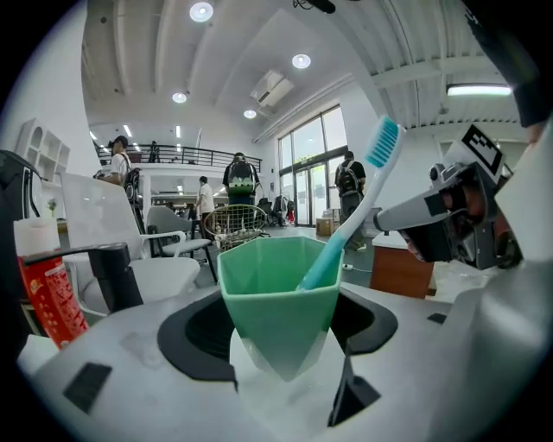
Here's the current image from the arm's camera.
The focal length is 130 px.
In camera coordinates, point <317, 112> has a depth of 4.10 m.
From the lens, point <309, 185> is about 5.09 m away.
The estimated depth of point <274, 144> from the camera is 5.72 m.
